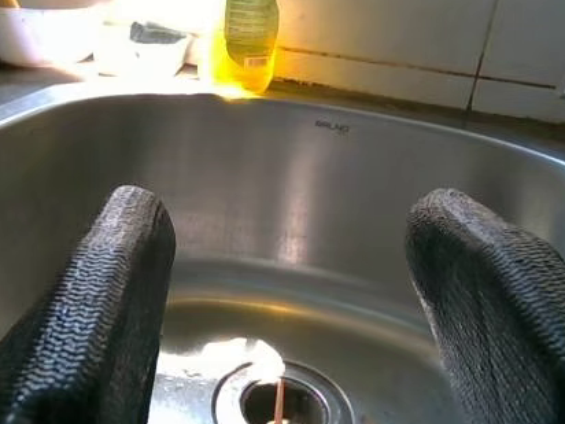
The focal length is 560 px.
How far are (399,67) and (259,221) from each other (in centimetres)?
19.5

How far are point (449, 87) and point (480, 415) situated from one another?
0.476 metres

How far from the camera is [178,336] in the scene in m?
0.494

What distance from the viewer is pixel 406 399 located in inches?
18.53

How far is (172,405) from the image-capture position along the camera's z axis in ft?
1.428

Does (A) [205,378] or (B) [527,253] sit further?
(A) [205,378]

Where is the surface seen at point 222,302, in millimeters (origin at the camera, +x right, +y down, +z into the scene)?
(-56, 83, 524)

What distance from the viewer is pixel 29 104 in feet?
1.288

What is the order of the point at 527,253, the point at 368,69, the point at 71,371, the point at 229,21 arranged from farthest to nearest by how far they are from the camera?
the point at 368,69 > the point at 229,21 > the point at 527,253 > the point at 71,371

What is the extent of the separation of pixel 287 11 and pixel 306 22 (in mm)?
21

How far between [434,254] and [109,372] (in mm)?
58

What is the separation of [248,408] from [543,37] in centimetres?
39.6

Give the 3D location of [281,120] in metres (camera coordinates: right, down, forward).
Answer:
(0.000, -0.083, 0.496)

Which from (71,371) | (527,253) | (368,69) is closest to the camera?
(71,371)

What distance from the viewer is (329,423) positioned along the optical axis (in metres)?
0.447

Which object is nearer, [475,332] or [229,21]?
[475,332]

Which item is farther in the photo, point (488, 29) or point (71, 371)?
point (488, 29)

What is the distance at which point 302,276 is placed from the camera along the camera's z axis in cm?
54.1

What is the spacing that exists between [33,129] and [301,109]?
0.743 ft

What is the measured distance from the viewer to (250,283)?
0.536m

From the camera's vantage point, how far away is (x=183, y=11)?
0.534 metres

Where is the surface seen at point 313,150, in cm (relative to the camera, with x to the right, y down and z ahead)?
(2.8, -5.6, 50.2)

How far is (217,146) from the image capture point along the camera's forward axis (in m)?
0.499
